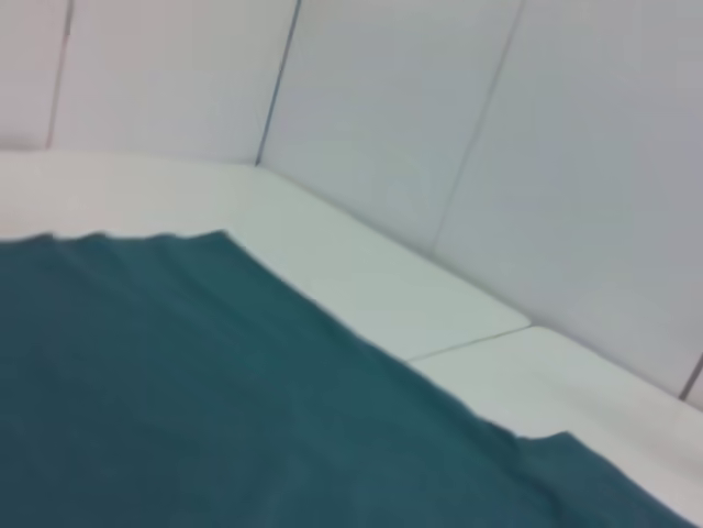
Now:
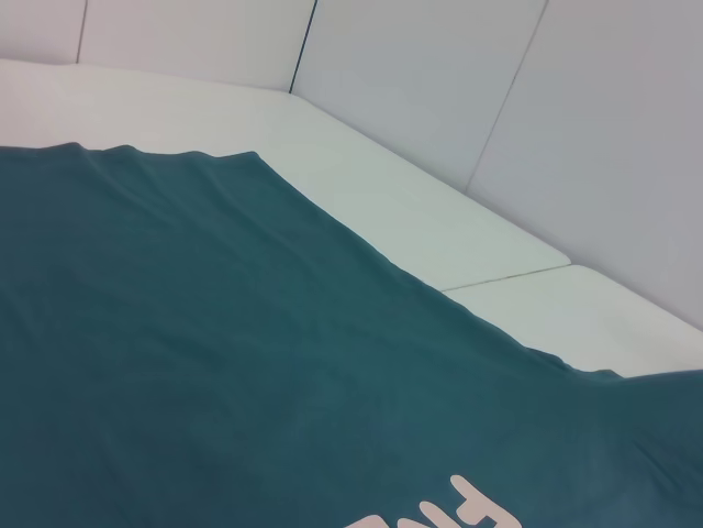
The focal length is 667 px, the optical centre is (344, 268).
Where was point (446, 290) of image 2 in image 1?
[412, 360]
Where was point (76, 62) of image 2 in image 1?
[46, 147]
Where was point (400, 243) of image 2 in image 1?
[366, 314]
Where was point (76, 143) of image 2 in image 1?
[49, 234]
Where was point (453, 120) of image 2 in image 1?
[413, 189]
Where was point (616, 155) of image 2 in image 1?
[567, 221]
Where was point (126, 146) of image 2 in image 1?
[99, 232]
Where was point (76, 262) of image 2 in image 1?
[52, 357]
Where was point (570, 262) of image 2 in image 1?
[530, 323]
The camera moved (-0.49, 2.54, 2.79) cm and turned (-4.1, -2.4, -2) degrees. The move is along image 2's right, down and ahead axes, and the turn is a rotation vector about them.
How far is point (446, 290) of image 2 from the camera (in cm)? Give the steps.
Same point in image 1: (412, 360)
Lens distortion: small
Without the rotation = (412, 360) rotated by (4.1, 2.4, 2) degrees = (437, 315)
Shift in y = 315 - 290 = 25 px
Pixels from centre = 315 - 268 = 47 px
Depth = (focal length * move down - pixels from centre * move ahead) / shift = (667 * 2.54 - 47 * 2.79) / 25 = (1694.18 - 131.13) / 25 = 1563.05 / 25 = 62.5 cm
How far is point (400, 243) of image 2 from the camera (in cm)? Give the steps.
Same point in image 1: (366, 314)
Lens distortion: small
Without the rotation = (366, 314) rotated by (4.1, 2.4, 2) degrees = (393, 267)
Shift in y = 267 - 243 = 24 px
Pixels from centre = 267 - 268 = -1 px
Depth = (focal length * move down - pixels from centre * move ahead) / shift = (667 * 2.54 - (-1) * 2.79) / 24 = (1694.18 - (-2.79)) / 24 = 1696.97 / 24 = 70.7 cm
